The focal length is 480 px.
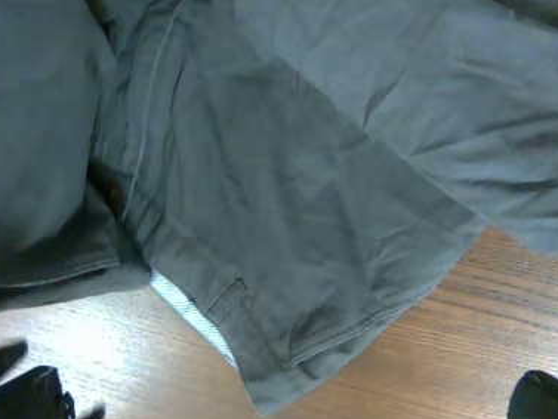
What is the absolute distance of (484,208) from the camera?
0.290 m

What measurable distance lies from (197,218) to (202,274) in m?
0.043

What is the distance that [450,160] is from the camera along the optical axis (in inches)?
11.53

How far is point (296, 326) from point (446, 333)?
10.1 cm

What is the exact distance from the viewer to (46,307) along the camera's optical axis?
0.422 m

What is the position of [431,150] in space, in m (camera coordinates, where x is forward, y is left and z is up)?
(0.296, -0.094, 0.037)

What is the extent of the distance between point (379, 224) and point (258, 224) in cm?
8.5

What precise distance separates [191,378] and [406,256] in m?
0.198

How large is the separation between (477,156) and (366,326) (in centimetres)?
13.2

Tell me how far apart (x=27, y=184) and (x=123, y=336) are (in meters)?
0.164

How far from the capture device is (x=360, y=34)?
30.0 cm

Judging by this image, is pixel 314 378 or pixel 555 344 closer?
pixel 555 344

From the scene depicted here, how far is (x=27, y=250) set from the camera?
0.288 meters

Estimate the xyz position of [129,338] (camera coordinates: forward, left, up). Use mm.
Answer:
(397, 124, -107)

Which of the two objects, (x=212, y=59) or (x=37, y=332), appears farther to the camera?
(x=37, y=332)

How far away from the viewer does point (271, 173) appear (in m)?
0.333

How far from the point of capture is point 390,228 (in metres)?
0.311

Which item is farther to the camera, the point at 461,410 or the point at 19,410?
the point at 461,410

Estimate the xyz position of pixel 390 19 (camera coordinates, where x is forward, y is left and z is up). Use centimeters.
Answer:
(29.3, -6.8, 11.6)

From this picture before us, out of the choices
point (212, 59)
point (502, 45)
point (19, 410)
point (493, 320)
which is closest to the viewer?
point (19, 410)

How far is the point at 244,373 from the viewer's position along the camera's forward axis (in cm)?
35.1

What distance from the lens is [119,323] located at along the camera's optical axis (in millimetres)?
398

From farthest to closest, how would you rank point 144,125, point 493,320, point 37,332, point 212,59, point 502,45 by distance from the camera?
point 37,332
point 144,125
point 212,59
point 493,320
point 502,45
